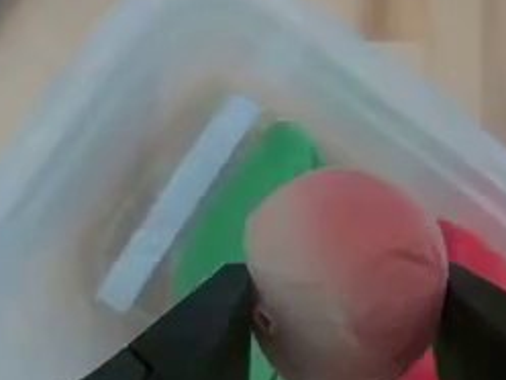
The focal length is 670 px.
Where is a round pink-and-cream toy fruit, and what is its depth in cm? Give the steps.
Pixel: (345, 256)
Edge pixels: (259, 293), (445, 270)
Size in the image = √((445 - 259)² + (293 - 270)²) = 187 px
True size ≈ 2.7 cm
Depth = focal length · true size / size in the image = 670 · 2.7 / 187 = 9.7 cm
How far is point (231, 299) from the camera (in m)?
0.089
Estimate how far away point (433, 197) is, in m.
0.241
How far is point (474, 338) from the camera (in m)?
0.088
